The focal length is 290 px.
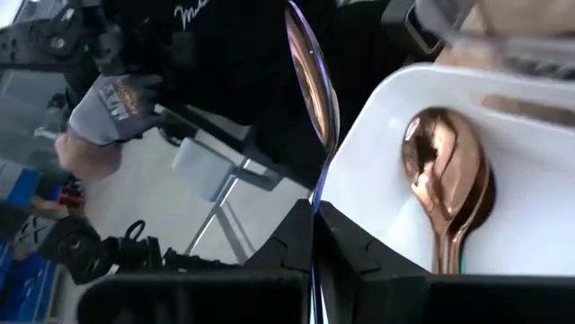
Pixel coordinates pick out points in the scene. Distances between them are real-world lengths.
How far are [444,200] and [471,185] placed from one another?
15mm

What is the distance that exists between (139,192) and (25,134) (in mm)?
1664

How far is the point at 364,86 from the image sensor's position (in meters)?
0.617

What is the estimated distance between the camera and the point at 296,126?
689 mm

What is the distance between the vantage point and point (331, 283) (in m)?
0.079

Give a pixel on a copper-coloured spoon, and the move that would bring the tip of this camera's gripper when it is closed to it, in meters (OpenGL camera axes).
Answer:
(449,184), offset (0.077, 0.008, -0.049)

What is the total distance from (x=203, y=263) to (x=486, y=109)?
457 millimetres

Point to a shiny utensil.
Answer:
(314, 81)

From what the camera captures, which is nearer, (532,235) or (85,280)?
(532,235)

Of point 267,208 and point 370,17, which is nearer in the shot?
point 370,17

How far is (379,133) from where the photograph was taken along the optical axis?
0.168 metres

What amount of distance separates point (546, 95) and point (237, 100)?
1.909 feet

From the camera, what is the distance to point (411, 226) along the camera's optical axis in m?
0.194

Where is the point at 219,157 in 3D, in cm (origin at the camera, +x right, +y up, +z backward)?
(-14.7, 1.3, -63.3)

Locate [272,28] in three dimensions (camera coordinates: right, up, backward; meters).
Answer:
(-0.031, 0.276, -0.597)

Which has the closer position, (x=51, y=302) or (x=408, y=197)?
(x=408, y=197)

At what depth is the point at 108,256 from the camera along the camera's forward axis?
41.0 cm

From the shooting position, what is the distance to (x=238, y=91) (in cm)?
62.2

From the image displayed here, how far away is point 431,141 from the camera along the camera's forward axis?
163 mm
